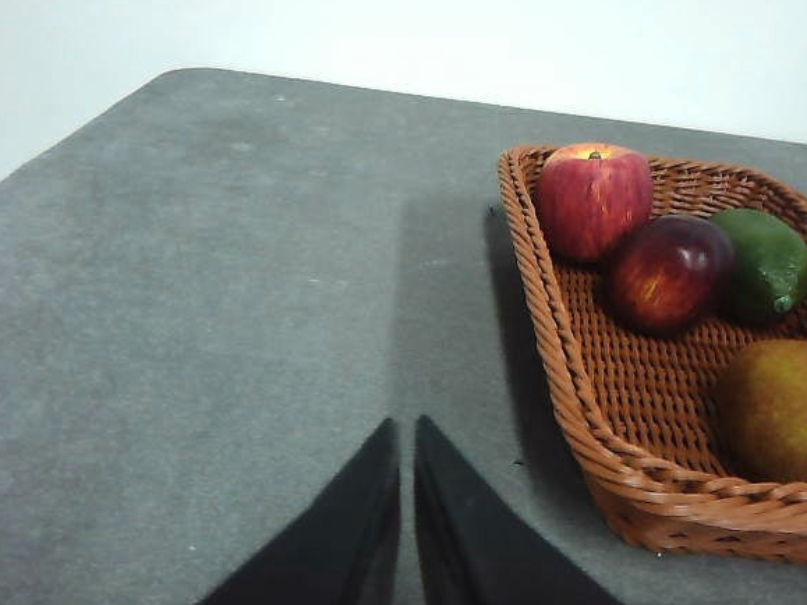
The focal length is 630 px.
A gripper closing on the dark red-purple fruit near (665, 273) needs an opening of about 6.7 cm.
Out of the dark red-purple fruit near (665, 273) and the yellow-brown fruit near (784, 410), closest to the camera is the yellow-brown fruit.
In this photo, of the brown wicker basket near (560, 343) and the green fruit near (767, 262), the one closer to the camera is the brown wicker basket.
